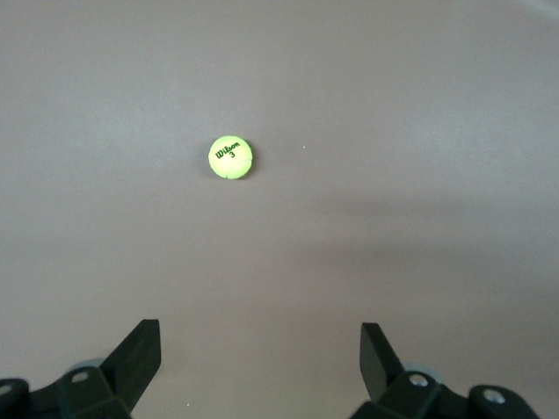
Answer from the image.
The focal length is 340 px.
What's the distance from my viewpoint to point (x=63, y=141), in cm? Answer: approx. 57.8 centimeters
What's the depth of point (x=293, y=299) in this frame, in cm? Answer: approx. 62.1 centimeters
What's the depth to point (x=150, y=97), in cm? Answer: approx. 57.1 centimeters
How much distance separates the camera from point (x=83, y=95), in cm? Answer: approx. 56.9 centimeters
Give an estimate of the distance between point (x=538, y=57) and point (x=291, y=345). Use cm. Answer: approx. 66.2 centimeters
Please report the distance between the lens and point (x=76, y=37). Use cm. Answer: approx. 55.7 centimeters
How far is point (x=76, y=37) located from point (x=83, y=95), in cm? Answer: approx. 9.1 centimeters
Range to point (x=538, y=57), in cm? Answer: approx. 57.0 centimeters
